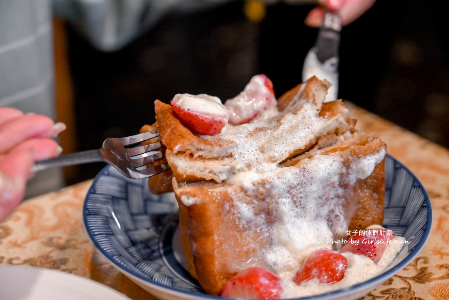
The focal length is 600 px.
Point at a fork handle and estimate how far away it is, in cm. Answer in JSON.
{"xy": [68, 159], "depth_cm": 29.3}
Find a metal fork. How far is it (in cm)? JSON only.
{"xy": [117, 156], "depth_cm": 33.1}
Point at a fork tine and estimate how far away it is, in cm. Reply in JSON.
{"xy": [139, 137], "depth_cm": 35.1}
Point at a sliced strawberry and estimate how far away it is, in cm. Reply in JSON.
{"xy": [200, 112], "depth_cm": 32.7}
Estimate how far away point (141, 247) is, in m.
0.36
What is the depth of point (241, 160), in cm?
33.0
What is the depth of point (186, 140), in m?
0.32
